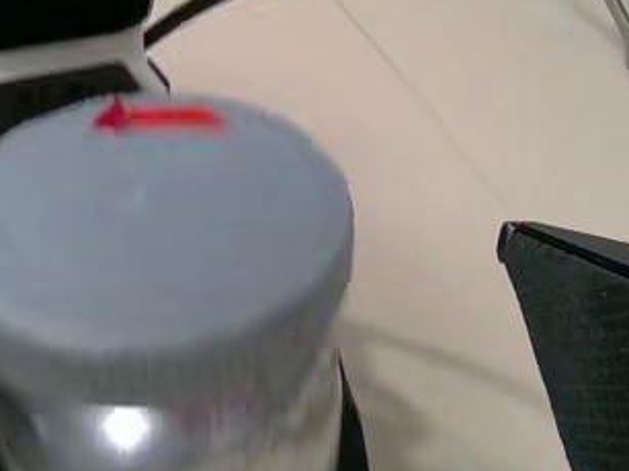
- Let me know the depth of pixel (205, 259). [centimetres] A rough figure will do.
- About 8 cm
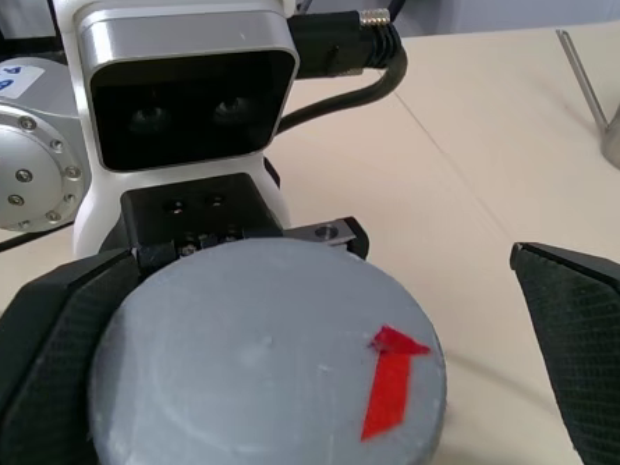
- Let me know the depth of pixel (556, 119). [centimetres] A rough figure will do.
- About 54 cm
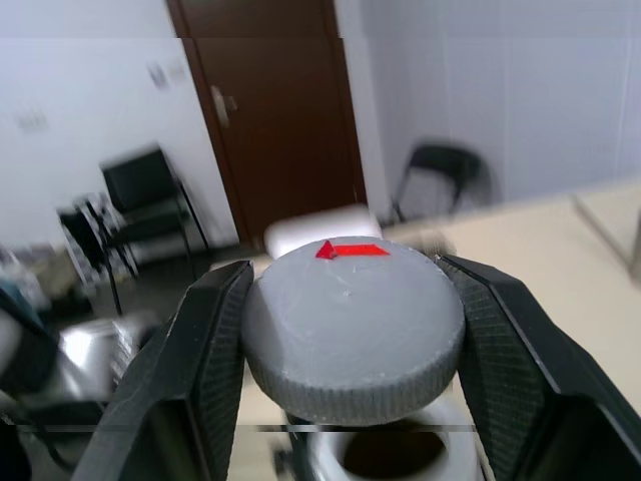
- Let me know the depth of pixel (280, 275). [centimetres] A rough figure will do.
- About 10 cm
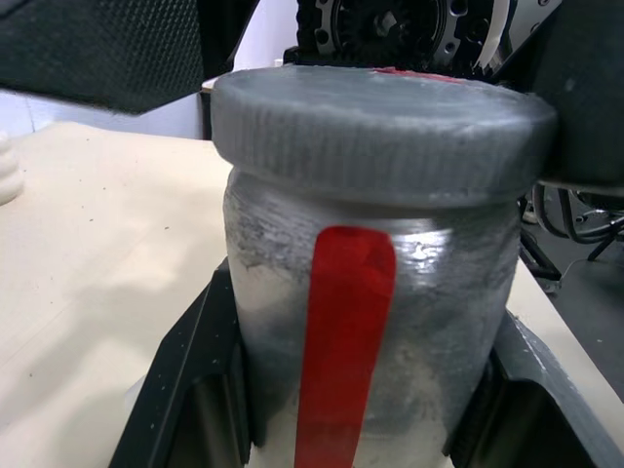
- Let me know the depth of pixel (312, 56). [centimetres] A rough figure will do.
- About 13 cm
